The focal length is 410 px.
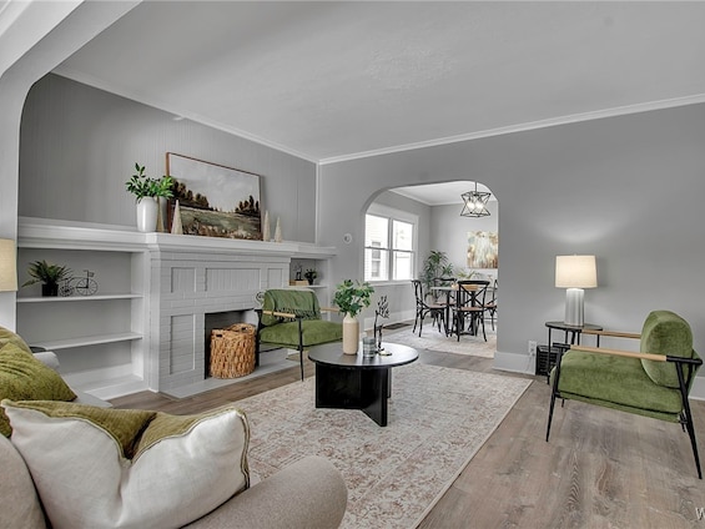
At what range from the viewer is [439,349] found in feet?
18.8

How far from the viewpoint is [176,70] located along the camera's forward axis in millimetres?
3459

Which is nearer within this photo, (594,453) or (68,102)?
(594,453)

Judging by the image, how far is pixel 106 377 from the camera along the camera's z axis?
3884 mm

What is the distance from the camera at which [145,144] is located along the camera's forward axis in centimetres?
413

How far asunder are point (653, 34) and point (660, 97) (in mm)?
1272

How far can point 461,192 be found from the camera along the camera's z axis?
8369 mm

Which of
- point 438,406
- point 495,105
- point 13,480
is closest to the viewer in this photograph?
point 13,480

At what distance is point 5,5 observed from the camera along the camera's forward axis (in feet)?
7.89

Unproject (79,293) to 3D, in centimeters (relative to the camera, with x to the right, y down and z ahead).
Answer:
(-238, 26, 371)

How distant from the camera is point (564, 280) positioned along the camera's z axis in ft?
12.4

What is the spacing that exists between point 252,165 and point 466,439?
3996 millimetres

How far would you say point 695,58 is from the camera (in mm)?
3009

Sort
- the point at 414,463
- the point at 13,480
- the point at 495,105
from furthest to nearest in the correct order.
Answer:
1. the point at 495,105
2. the point at 414,463
3. the point at 13,480

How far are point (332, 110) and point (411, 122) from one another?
896mm

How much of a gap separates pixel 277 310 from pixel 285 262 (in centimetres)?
86

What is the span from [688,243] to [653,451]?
217 centimetres

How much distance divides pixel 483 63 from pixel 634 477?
2.96 meters

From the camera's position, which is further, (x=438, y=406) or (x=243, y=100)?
(x=243, y=100)

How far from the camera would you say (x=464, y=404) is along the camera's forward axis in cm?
342

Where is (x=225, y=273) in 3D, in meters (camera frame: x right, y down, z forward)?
(-1.33, 0.10, 4.40)

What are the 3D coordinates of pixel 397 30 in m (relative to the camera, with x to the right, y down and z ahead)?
(0.31, -1.58, 2.77)

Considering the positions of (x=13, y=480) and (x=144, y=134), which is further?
(x=144, y=134)
